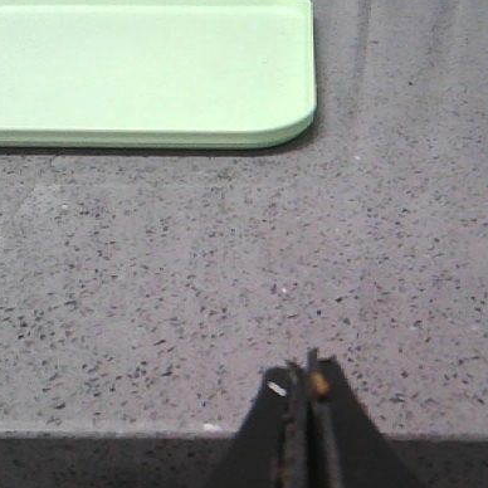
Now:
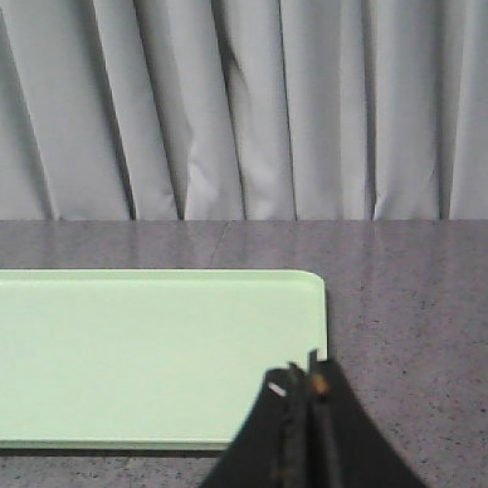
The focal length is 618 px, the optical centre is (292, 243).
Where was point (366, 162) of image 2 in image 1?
out of view
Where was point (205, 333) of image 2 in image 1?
[161, 48]
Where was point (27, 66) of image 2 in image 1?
out of view
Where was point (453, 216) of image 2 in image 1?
out of view
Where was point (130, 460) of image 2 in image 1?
[57, 158]
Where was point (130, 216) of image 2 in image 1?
out of view
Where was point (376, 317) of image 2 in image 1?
[375, 38]
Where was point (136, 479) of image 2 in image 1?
[63, 175]
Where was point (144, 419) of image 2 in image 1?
[76, 119]
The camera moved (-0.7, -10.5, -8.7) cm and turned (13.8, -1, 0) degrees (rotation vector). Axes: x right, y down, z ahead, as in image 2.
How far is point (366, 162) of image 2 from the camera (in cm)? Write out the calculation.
Same point in image 1: out of view, so can't triangulate
Estimated depth ≈ 81.7 cm
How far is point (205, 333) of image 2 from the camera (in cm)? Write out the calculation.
Same point in image 1: (161, 48)
Lens distortion: small
With the camera's turn undone = (161, 48) rotated by (-13.8, 1, 0) degrees = (178, 203)
Shift in y = 203 - 333 = -130 px
Pixels from centre = 203 - 243 = -40 px
Depth = (focal length * move down - pixels from centre * move ahead) / shift = (618 * (-10.5) - (-40) * (-8.7)) / (-130) = (-6489 - 348) / (-130) = -6837 / (-130) = 52.6 cm
